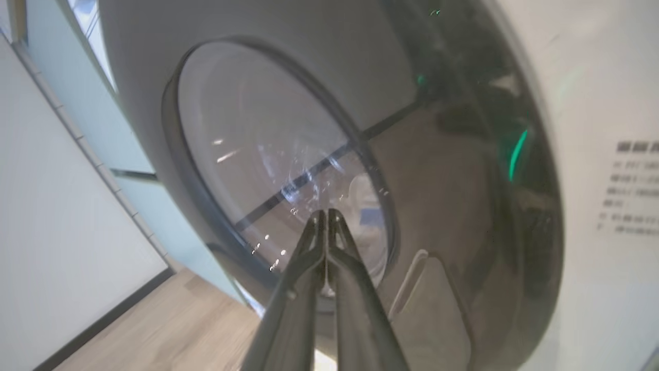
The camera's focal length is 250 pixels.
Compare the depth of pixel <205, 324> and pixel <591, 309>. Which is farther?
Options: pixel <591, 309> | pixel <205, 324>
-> pixel <205, 324>
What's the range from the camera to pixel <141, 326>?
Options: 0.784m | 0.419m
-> 0.784m
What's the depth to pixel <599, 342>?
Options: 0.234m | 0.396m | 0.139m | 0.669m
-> 0.139m
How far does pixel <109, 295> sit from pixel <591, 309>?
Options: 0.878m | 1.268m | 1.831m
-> 1.268m
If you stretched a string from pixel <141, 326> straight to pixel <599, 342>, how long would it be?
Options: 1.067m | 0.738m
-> 1.067m
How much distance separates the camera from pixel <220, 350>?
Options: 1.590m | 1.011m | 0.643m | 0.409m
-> 0.643m
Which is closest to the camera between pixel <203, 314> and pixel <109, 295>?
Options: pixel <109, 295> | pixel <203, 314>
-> pixel <203, 314>
